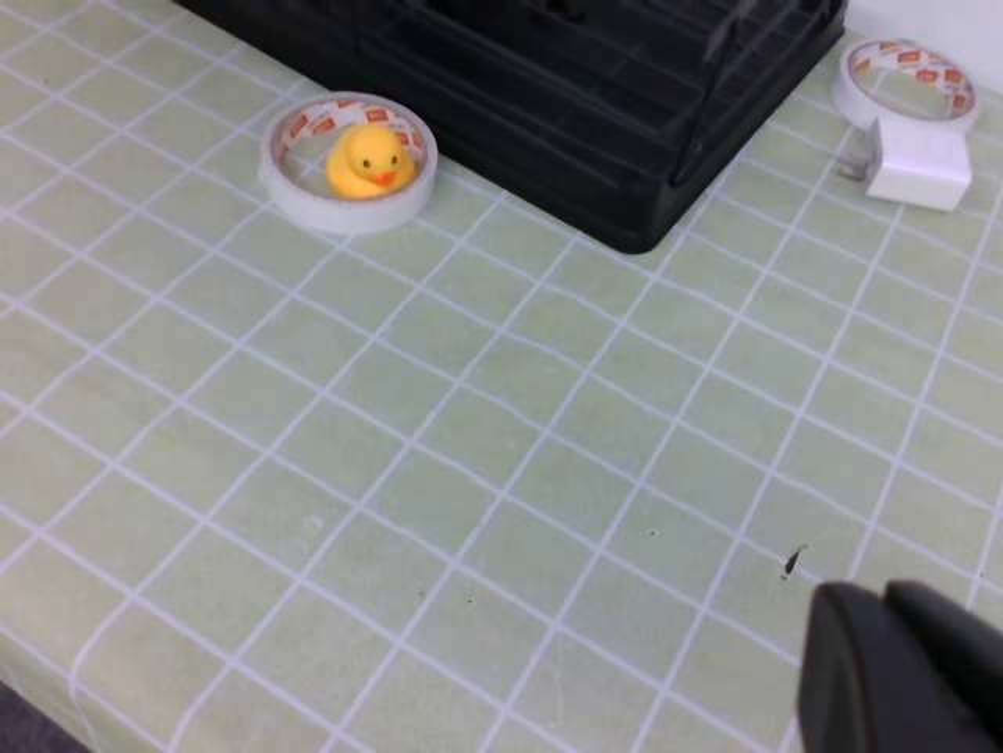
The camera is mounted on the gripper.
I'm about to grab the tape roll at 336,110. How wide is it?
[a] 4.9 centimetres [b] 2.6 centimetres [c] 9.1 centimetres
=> [c]
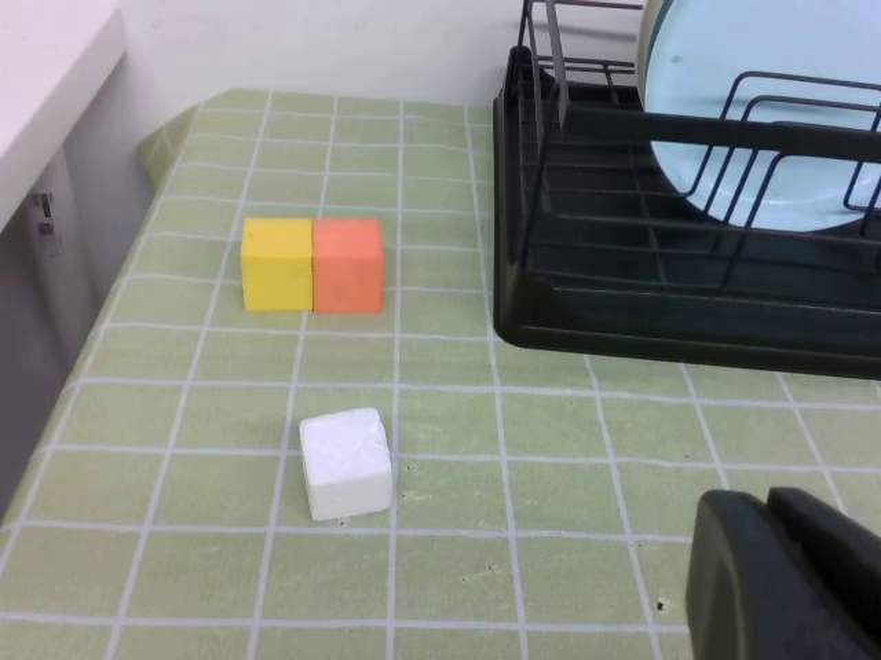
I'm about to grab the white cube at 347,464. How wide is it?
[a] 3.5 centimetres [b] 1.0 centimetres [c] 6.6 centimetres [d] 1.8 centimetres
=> [a]
